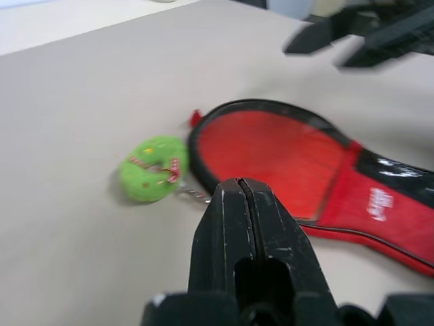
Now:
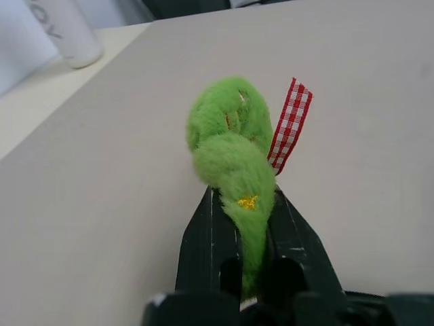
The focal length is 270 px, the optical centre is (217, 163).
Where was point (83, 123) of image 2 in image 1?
[158, 26]
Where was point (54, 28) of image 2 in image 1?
out of view
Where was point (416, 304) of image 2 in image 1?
on the gripper
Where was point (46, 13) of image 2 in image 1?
out of view
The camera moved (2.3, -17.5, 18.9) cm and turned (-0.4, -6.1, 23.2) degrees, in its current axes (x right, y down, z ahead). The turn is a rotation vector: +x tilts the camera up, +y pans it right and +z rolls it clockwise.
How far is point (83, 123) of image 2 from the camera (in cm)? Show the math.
In image 1: (158, 26)
Lens distortion: small
With the camera's turn undone = (158, 26) rotated by (0.4, 6.1, -23.2) degrees = (139, 55)
Disparity in y = 55 - 123 = -68 px
Pixels from centre = 55 - 163 = -108 px
Depth = (focal length * move down - pixels from centre * move ahead) / disparity = (270 * (-17.5) - (-108) * 18.9) / (-68) = (-4725 - (-2041.2)) / (-68) = -2683.8 / (-68) = 39.5 cm
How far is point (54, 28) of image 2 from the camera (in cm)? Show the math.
In image 1: out of view, so can't triangulate
Estimated depth ~ 51.1 cm
